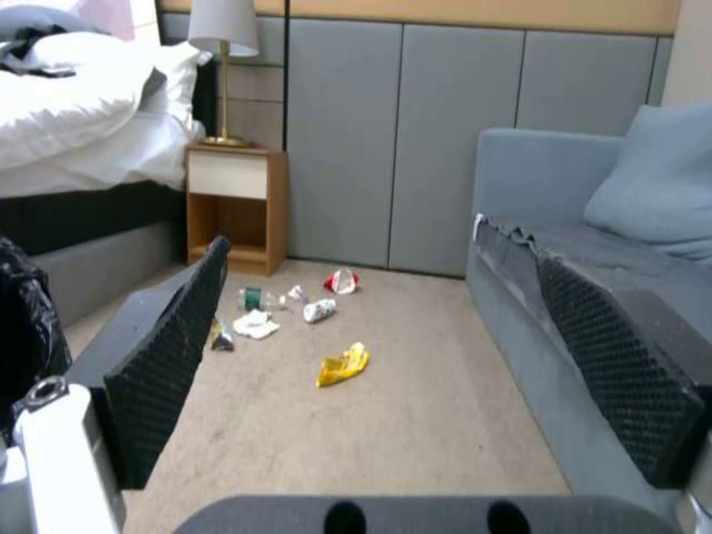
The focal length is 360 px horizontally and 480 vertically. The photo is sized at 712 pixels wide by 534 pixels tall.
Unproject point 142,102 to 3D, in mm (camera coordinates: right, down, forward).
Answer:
(-850, -490, 1422)

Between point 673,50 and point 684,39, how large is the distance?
50mm

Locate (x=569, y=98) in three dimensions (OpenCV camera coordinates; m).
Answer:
(0.980, -0.583, 1.644)

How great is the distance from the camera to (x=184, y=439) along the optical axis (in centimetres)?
70.7

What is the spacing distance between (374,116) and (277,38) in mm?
537

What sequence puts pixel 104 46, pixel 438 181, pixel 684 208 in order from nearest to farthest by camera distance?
pixel 684 208
pixel 104 46
pixel 438 181

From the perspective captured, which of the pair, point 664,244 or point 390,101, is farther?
point 390,101

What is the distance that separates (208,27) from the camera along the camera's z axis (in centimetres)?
148.1

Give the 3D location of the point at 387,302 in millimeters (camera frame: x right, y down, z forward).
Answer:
(125, 107, 1470)

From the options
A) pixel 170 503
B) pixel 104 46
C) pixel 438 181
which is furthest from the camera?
pixel 438 181

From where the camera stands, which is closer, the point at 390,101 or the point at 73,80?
the point at 73,80

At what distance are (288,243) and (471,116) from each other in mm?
1023

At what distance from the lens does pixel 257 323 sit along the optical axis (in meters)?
1.19

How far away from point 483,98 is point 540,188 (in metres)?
0.42

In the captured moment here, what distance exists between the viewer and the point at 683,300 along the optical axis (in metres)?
0.60

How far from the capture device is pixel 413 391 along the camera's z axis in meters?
0.92

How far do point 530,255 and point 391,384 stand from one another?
41.8 cm

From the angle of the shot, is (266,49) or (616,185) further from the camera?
(266,49)

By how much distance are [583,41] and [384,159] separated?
96.8 centimetres

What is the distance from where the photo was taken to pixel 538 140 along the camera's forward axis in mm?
1521

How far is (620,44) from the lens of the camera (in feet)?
5.22

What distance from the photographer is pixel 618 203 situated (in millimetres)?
1153

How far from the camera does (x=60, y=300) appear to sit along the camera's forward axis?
41.52 inches
